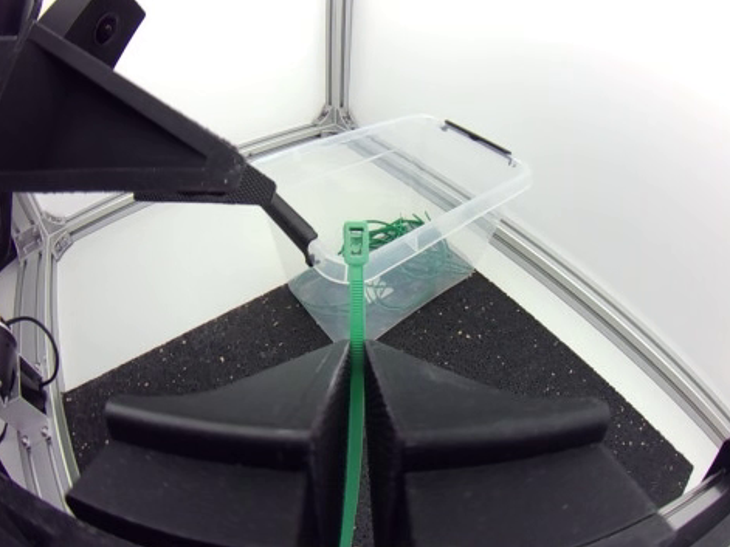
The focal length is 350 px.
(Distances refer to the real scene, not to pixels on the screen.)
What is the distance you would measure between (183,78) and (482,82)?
0.536 metres

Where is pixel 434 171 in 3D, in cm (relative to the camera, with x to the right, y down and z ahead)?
(10.1, -14.7, 48.8)

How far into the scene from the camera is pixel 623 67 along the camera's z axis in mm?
288

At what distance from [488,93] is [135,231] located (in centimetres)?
65.1

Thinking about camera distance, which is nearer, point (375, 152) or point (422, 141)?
point (375, 152)

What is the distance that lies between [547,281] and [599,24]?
0.384 metres

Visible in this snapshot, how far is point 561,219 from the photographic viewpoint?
0.478m

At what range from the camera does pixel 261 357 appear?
387 millimetres

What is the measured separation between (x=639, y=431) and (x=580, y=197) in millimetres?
338

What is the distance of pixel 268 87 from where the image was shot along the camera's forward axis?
0.651 meters

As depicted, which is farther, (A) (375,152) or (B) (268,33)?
(B) (268,33)

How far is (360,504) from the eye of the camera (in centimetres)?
28.0

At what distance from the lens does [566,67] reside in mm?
354

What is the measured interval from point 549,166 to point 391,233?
0.858 ft

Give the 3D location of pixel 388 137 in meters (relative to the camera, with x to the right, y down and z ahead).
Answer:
(0.031, -0.177, 0.434)

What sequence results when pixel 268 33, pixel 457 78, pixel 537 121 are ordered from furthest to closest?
pixel 268 33, pixel 457 78, pixel 537 121

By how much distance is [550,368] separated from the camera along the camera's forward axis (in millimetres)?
388

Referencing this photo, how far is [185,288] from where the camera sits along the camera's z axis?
0.460 meters

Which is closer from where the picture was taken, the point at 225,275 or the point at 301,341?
the point at 301,341

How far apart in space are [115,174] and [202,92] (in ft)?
2.022

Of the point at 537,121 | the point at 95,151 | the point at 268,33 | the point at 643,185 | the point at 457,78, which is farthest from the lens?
the point at 268,33

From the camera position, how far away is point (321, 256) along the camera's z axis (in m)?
0.254

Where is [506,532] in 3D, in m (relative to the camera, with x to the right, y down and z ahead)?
(0.015, 0.028, 0.028)
